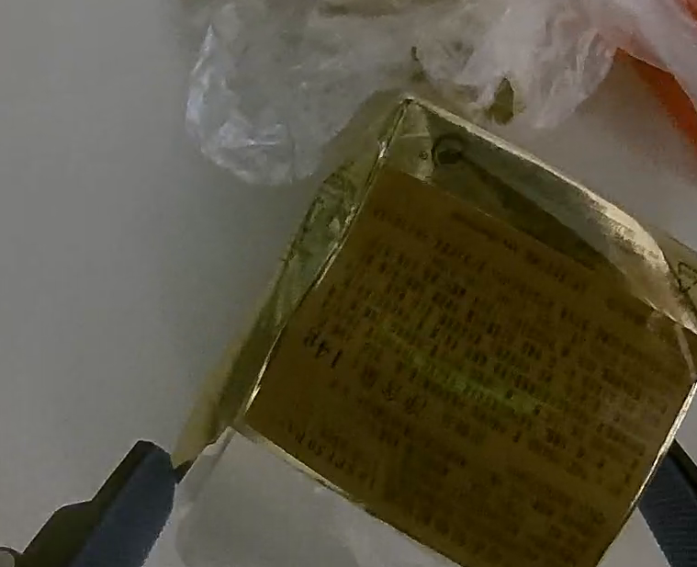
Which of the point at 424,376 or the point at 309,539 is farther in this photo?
the point at 309,539

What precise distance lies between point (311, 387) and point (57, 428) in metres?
0.10

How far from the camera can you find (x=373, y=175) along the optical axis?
88 millimetres

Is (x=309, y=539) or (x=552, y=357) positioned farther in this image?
(x=309, y=539)

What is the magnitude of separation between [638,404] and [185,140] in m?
0.13

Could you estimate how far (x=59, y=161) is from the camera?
0.497ft

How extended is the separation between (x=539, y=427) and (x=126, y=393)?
4.23 inches

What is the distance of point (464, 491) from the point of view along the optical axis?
0.08m

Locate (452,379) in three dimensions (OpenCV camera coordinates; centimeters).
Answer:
(1.5, 1.4, 8.0)

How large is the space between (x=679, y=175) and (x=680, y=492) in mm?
83

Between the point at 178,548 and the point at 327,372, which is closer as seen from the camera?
the point at 327,372

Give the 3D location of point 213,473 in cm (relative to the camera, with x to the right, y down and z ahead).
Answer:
(-3.5, 4.7, 13.4)

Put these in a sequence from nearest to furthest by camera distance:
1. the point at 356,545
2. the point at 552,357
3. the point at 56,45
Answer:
1. the point at 552,357
2. the point at 356,545
3. the point at 56,45

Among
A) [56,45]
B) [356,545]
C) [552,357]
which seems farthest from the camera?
[56,45]

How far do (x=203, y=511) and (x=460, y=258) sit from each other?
3.80 inches

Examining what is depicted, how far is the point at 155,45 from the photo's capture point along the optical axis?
0.496ft

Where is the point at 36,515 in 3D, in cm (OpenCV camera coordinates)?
(-9.5, 6.8, 14.0)

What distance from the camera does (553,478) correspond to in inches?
2.93

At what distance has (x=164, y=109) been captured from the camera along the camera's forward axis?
5.80 inches

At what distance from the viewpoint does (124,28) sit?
0.15m

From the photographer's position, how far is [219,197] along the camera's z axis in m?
0.14

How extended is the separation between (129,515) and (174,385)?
0.05 metres

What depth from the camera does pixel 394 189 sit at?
8.6 centimetres
